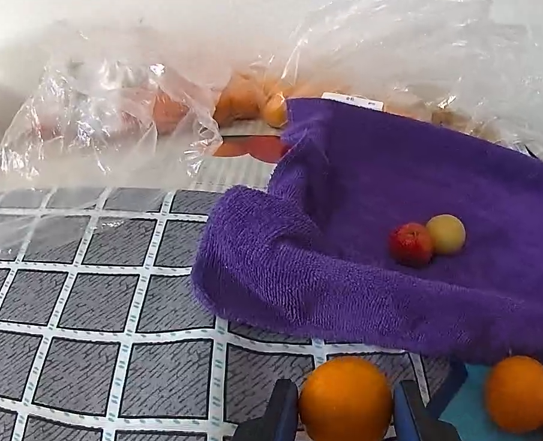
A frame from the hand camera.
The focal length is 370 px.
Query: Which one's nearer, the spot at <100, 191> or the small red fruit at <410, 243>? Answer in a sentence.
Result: That would be the small red fruit at <410, 243>.
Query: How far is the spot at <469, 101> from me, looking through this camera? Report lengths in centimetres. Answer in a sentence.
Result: The camera is 33.6 centimeters from the spot at <469, 101>.
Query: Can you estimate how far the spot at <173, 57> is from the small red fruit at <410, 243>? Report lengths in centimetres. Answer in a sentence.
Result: They're about 26.5 centimeters apart.
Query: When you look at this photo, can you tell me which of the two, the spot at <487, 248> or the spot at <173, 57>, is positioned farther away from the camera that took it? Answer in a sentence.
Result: It would be the spot at <173, 57>.
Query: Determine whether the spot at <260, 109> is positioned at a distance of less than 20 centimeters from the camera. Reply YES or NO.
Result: NO
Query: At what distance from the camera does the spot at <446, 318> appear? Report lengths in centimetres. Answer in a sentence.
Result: That's 13.0 centimeters.
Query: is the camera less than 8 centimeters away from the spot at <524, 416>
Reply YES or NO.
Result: NO
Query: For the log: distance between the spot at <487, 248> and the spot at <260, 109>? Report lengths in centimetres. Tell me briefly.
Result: Around 23.9 centimeters.
